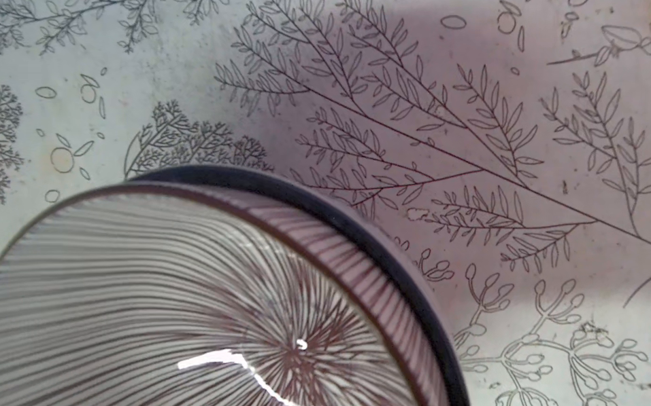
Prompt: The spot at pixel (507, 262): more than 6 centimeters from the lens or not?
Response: yes

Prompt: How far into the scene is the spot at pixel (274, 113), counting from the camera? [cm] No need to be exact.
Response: 16 centimeters or so.

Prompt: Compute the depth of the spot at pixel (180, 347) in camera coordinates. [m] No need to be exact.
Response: 0.15 meters.

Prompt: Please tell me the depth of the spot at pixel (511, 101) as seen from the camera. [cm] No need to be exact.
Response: Maybe 14 centimeters.

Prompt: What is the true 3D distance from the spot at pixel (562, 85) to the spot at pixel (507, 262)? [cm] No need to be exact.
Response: Straight line: 6 centimeters.

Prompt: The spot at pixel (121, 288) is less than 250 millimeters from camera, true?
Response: yes

